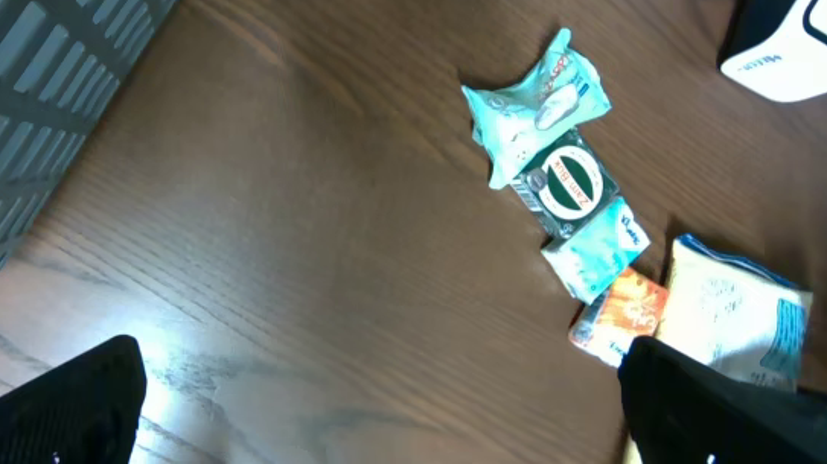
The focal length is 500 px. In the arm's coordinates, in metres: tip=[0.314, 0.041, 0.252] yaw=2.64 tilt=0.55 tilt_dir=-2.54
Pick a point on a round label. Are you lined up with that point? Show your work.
Round label: pixel (576, 184)
Going straight down, the gripper lands at: (277, 250)
Gap right in the image ≈ 0.221 m
Gap up in the image ≈ 0.049 m
Image right, in the arm's axes = (cos(yaw), sin(yaw)) = (cos(2.64), sin(2.64)) = (-0.877, 0.481)
Image up, in the arm's axes = (-sin(yaw), cos(yaw)) = (-0.481, -0.877)
Move = gap right × image right + gap up × image up = 0.221 × (-0.877, 0.481) + 0.049 × (-0.481, -0.877) = (-0.217, 0.063) m
Goal = tip + move = (0.314, 0.041) + (-0.217, 0.063) = (0.097, 0.104) m
Distance to move = √((-0.217)² + 0.063²) = 0.226 m
Lined up (within 0.02 m)? 0.226 ≥ 0.02, so no
